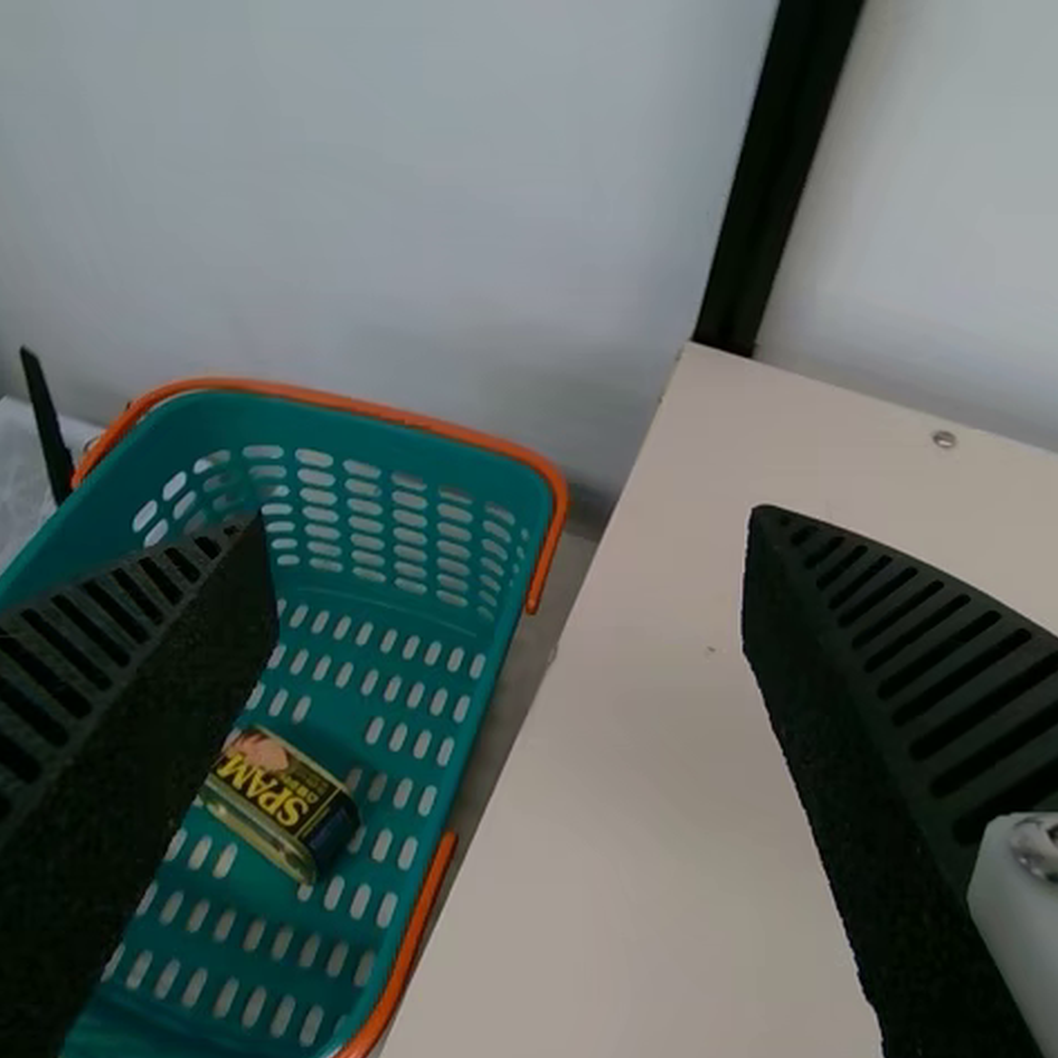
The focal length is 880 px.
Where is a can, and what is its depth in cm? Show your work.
Position in the image: (280, 799)
Endpoints: (247, 839), (310, 761)
Span in pixels = √((310 − 247)² + (839 − 761)²) = 100 px
True span ≈ 6.0 cm
Distance = focal length × true span ÷ span in pixels = 880 × 6.0 ÷ 100 = 52.8 cm
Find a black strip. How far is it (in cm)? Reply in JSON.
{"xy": [813, 34], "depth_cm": 41.5}
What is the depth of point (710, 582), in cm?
44.5
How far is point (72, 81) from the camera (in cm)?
64.5
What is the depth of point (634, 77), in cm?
50.1
